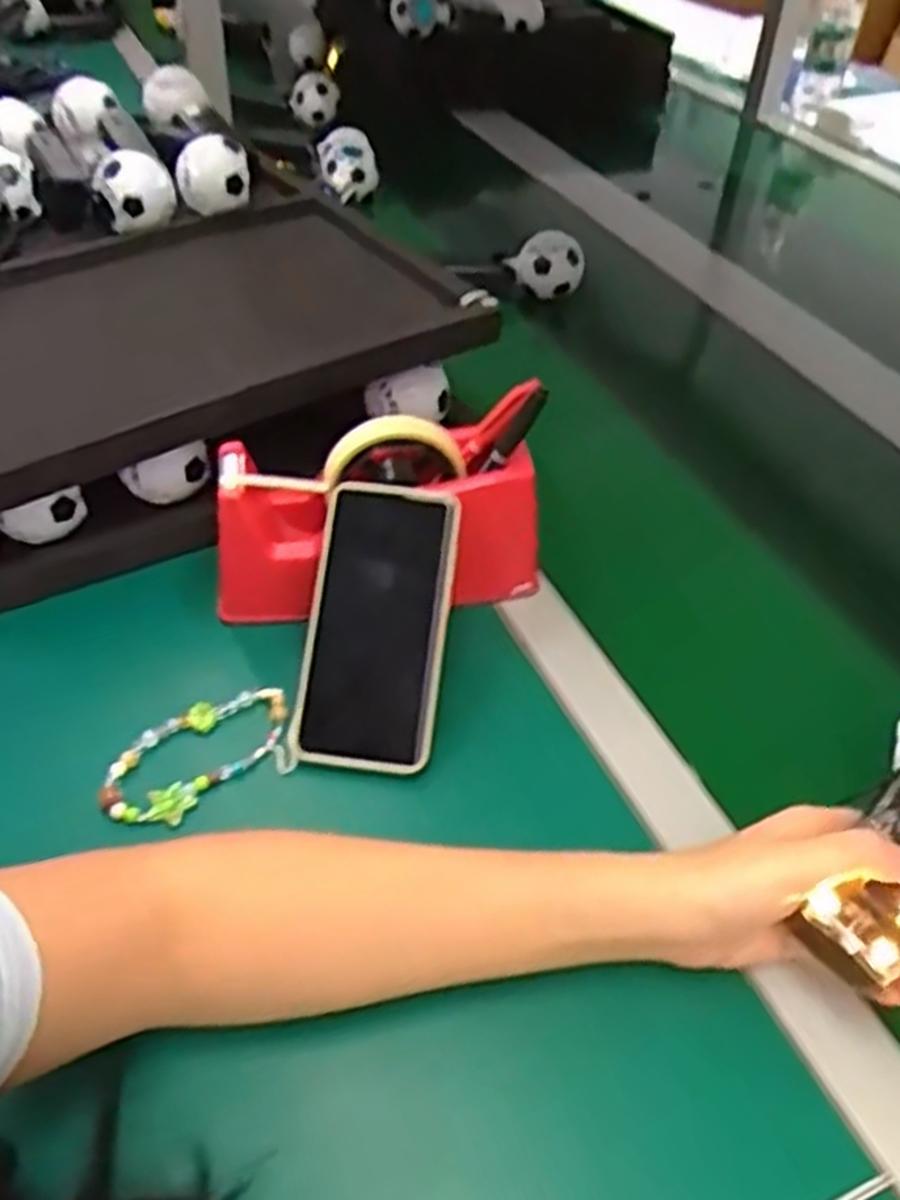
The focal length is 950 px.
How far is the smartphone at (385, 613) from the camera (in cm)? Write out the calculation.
Edge pixels: (394, 486), (356, 771)
Real size across the line of sight ≈ 16.1 cm
Size in the image = √((394 − 356)² + (771 − 486)²) = 288 px
Distance = focal length × real size / size in the image = 950 × 16.1 / 288 = 53.1 cm
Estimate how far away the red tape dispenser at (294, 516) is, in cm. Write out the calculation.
Edge pixels: (216, 518), (537, 489)
Real size across the line of sight ≈ 19.5 cm
Size in the image = √((537 − 216)² + (518 − 489)²) = 322 px
Distance = focal length × real size / size in the image = 950 × 19.5 / 322 = 57.5 cm
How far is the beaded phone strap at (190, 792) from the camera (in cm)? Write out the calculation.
Edge pixels: (99, 809), (287, 715)
Real size across the line of sight ≈ 11.3 cm
Size in the image = √((287 − 99)² + (809 − 715)²) = 210 px
Distance = focal length × real size / size in the image = 950 × 11.3 / 210 = 51.1 cm
